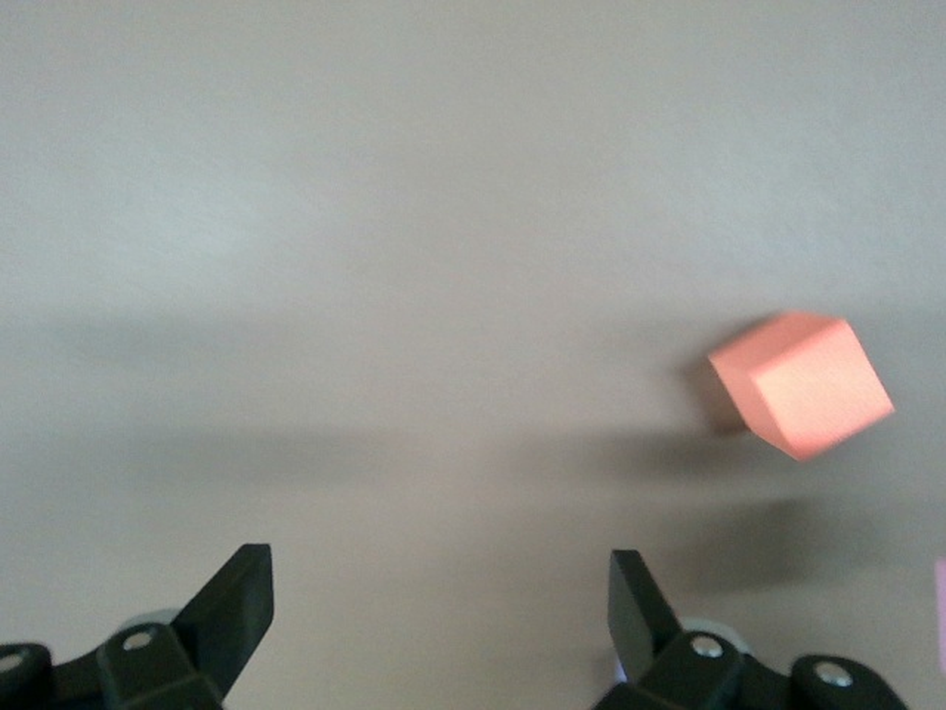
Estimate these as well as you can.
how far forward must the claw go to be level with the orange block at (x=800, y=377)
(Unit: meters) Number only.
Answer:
0.149
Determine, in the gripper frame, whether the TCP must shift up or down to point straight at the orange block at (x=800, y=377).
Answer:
up
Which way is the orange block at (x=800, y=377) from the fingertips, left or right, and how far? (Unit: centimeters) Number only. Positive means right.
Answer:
18.5
